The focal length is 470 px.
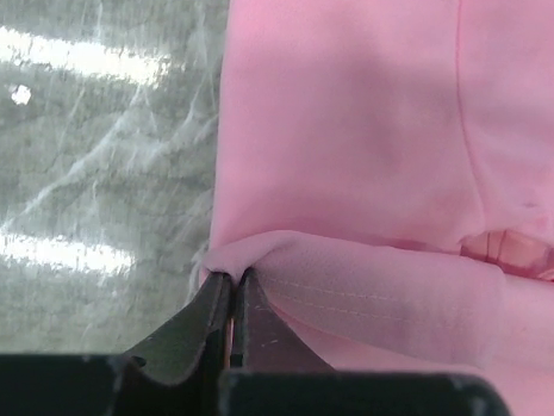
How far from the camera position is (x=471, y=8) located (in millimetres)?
163

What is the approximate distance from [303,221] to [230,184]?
0.094 feet

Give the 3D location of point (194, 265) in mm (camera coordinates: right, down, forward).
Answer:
(-33, 23, 183)

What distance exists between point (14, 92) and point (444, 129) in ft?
0.496

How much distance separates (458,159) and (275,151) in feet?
0.214

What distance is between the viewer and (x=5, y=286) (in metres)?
0.174

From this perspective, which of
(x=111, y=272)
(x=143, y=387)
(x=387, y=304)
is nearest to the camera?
(x=143, y=387)

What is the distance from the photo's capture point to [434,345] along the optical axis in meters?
0.164

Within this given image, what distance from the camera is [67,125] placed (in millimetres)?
164

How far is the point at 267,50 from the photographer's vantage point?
0.513 feet

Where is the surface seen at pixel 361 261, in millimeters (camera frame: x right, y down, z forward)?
(29, 18, 159)

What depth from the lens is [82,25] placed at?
0.158m

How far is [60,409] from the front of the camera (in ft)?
0.101

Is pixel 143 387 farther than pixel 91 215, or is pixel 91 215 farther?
pixel 91 215

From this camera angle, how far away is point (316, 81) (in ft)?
0.524

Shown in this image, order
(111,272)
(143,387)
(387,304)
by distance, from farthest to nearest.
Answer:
(111,272)
(387,304)
(143,387)

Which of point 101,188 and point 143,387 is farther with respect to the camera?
point 101,188

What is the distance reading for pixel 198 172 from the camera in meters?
0.175

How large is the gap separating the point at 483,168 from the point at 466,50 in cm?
4.1

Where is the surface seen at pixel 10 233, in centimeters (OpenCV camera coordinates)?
(-10.0, 0.9, 16.9)

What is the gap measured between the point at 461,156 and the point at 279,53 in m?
0.074

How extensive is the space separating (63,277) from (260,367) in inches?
6.51
